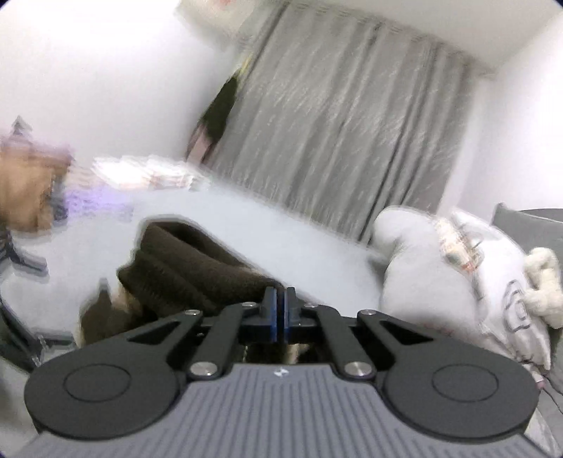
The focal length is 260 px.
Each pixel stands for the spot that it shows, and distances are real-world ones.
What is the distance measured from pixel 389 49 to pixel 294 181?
5.706 ft

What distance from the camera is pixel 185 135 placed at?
8.657 feet

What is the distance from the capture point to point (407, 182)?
222.5 centimetres

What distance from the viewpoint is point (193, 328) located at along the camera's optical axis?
0.079 m

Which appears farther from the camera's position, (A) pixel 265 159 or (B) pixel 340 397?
(A) pixel 265 159

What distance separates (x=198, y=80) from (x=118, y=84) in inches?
39.50

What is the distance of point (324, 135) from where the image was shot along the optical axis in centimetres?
231.3

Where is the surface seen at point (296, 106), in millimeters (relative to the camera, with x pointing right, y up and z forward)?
(121, 1193, 2343)

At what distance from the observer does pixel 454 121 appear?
2.047 meters

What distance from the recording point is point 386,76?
2.115 meters

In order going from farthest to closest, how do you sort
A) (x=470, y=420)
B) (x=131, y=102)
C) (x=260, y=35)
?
(x=260, y=35), (x=131, y=102), (x=470, y=420)

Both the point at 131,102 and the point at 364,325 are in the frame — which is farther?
the point at 131,102

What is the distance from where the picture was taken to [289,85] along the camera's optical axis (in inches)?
92.13

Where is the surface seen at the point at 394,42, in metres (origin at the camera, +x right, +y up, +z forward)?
(1.151, 1.949, 2.032)

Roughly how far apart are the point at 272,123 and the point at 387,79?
1237 millimetres

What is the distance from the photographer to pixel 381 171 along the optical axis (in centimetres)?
223.6

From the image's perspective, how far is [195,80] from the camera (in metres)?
2.372

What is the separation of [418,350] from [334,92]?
8.563 feet

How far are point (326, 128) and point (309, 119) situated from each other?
0.178 metres

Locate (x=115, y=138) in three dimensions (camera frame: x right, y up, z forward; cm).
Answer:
(-151.6, 83.6, 193.8)

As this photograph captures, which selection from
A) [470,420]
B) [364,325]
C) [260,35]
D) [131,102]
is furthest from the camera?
[260,35]

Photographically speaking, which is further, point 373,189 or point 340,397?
point 373,189

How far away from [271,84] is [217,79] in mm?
722
